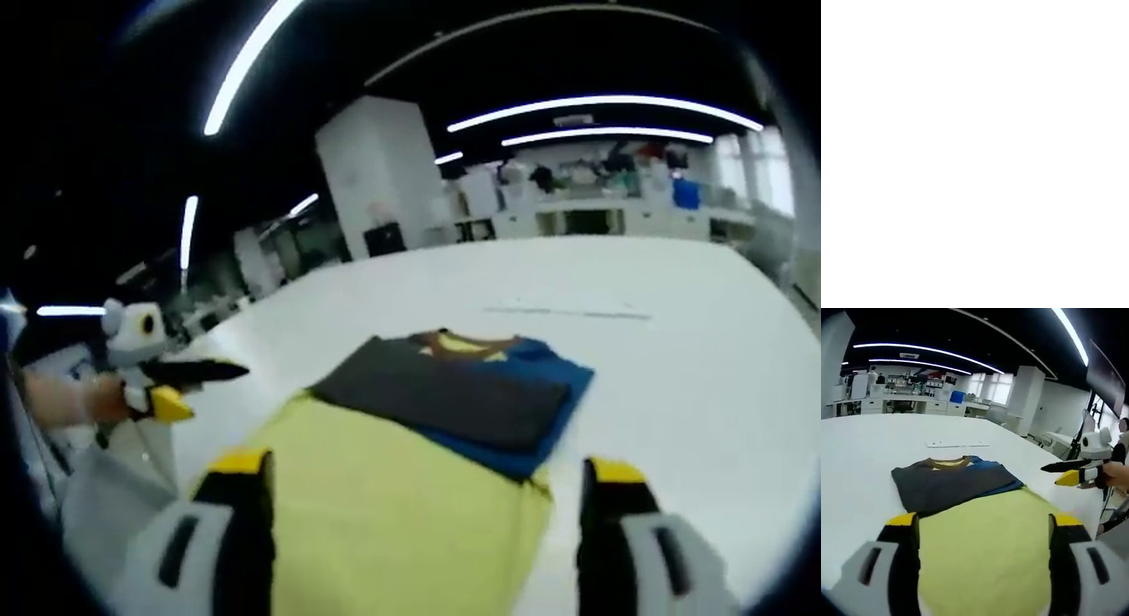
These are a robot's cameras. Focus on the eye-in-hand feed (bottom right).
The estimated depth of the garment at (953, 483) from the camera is 13 inches.
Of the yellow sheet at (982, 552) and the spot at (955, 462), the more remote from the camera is the spot at (955, 462).
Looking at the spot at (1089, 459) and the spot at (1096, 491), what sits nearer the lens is the spot at (1089, 459).
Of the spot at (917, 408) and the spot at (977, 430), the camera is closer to the spot at (977, 430).
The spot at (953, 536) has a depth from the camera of 8 inches.
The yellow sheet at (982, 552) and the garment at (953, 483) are 7 inches apart.
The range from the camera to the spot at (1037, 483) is 16 inches.
